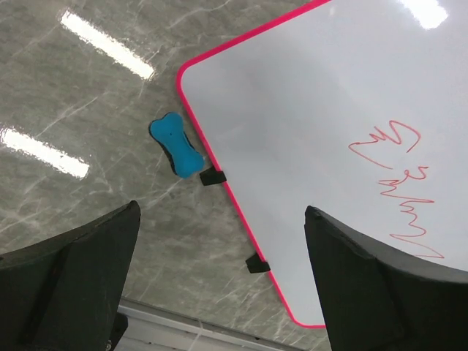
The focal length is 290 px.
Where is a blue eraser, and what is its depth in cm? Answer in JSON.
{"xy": [166, 129], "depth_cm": 31.1}
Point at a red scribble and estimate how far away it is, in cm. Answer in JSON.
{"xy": [392, 183], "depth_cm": 29.2}
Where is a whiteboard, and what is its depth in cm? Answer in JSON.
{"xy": [332, 109], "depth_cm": 27.0}
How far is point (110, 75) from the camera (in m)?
0.296
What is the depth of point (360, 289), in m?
0.086
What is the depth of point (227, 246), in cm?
39.6
